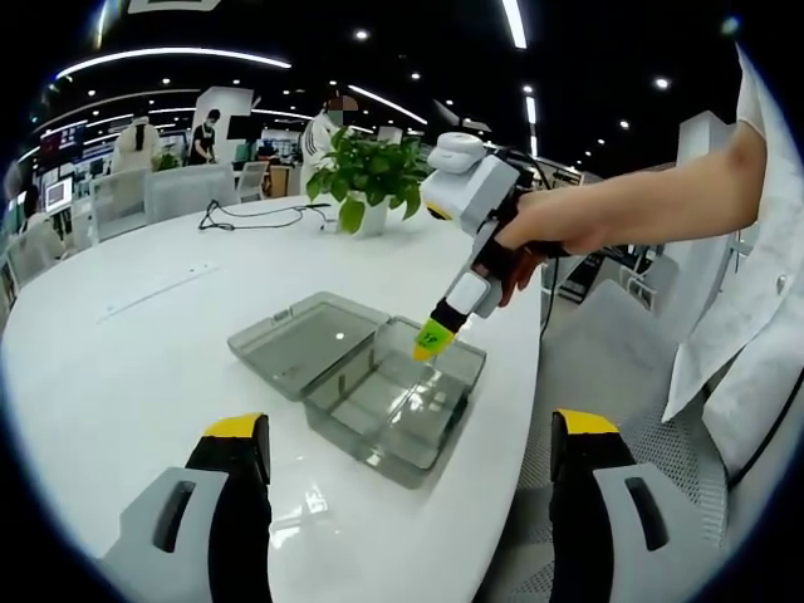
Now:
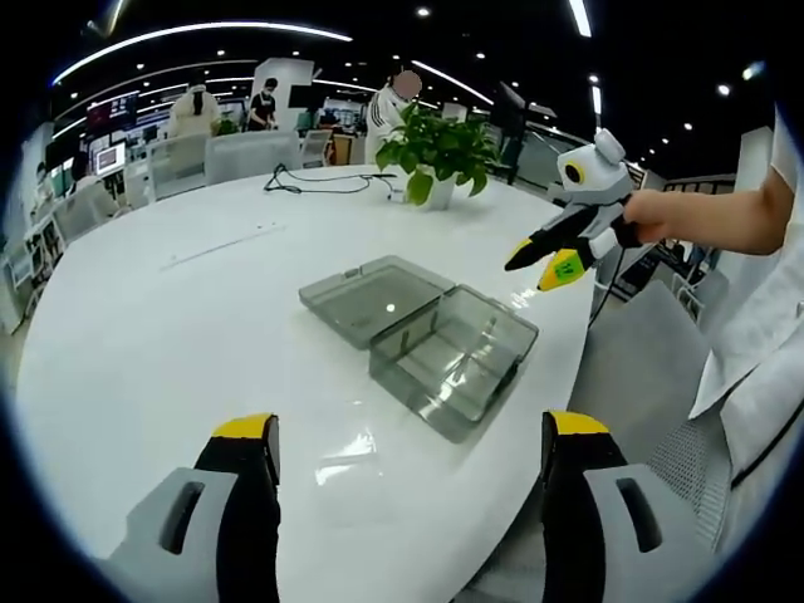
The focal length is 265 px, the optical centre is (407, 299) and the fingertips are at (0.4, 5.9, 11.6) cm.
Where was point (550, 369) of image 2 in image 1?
[504, 393]
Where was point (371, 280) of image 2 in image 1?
[302, 321]
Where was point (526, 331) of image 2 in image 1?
[473, 356]
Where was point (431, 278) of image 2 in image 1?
[365, 312]
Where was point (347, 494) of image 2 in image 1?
[307, 556]
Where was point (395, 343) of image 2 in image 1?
[330, 390]
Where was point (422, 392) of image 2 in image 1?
[365, 442]
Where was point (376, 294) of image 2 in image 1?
[308, 336]
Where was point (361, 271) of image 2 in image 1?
[291, 313]
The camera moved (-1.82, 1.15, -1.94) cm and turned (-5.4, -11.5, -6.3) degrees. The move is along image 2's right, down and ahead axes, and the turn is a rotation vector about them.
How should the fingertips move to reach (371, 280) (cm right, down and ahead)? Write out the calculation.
Match in image 1: (302, 321)
Lens distortion: too large to triangulate
Depth ≈ 34.6 cm
Right of the camera = (x - centre x) × depth / focal length = (371 - 407) × 34.6 / 265 = -4.7 cm
Down from the camera = (y - centre y) × depth / focal length = (280 - 299) × 34.6 / 265 = -2.5 cm
From the fingertips = (right, down, depth) - fingertips = (-4.7, -2.5, 34.6) - (0.4, 5.9, 11.6) = (-5.1, -8.4, 23.0) cm
Would the fingertips close on that exact spot? no
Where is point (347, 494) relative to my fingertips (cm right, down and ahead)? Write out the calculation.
Match in image 1: (307, 556)
Lens distortion: too large to triangulate
Depth ≈ 15.4 cm
Right of the camera ≈ -4.5 cm
Down from the camera ≈ 14.5 cm
From the fingertips = (right, down, depth) - fingertips = (-4.5, 14.5, 15.4) - (0.4, 5.9, 11.6) = (-4.9, 8.6, 3.8) cm
Would the fingertips close on that exact spot? no
